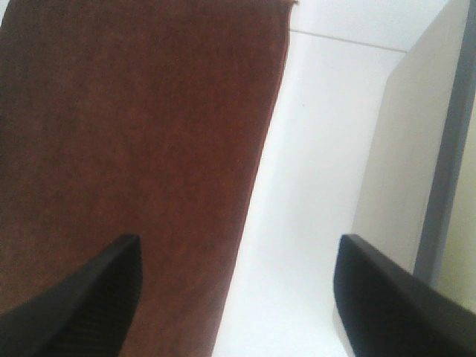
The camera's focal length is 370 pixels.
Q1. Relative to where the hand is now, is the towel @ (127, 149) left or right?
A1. left

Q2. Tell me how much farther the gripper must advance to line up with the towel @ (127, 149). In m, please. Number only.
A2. 0.281

